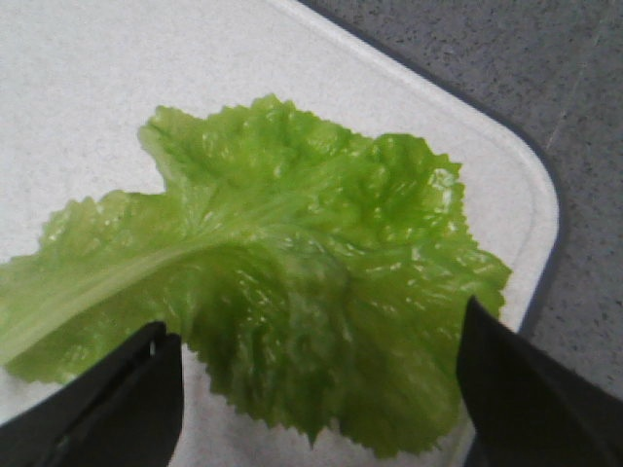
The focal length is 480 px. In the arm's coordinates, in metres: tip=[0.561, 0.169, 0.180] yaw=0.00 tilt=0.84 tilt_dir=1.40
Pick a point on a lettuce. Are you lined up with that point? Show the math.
Lettuce: at (306, 250)
Going straight down, the gripper lands at: (310, 365)
Error right in the picture ≈ -0.001 m
Error up in the picture ≈ 0.031 m
Picture right, in the arm's axes = (cos(yaw), sin(yaw)) = (cos(0.00), sin(0.00)) = (1.000, 0.000)
Picture up, in the arm's axes = (-sin(yaw), cos(yaw)) = (0.000, 1.000)
Move = error right · picture right + error up · picture up = -0.001 · (1.000, 0.000) + 0.031 · (0.000, 1.000) = (-0.001, 0.031) m
Goal = tip + move = (0.561, 0.169) + (-0.001, 0.031) = (0.560, 0.200) m
Length of the move = √((-0.001)² + 0.031²) = 0.031 m
Lined up (within 0.02 m)? 0.031 ≥ 0.02, so no
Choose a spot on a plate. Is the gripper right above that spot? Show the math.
Plate: at (90, 65)
Going straight down, the gripper lands at: (310, 365)
Error right in the picture ≈ -0.078 m
Error up in the picture ≈ 0.110 m
Picture right, in the arm's axes = (cos(yaw), sin(yaw)) = (cos(0.00), sin(0.00)) = (1.000, 0.000)
Picture up, in the arm's axes = (-sin(yaw), cos(yaw)) = (0.000, 1.000)
Move = error right · picture right + error up · picture up = -0.078 · (1.000, 0.000) + 0.110 · (0.000, 1.000) = (-0.078, 0.110) m
Goal = tip + move = (0.561, 0.169) + (-0.078, 0.110) = (0.483, 0.279) m
Length of the move = √((-0.078)² + 0.110²) = 0.135 m
Lined up (within 0.02 m)? 0.135 ≥ 0.02, so no
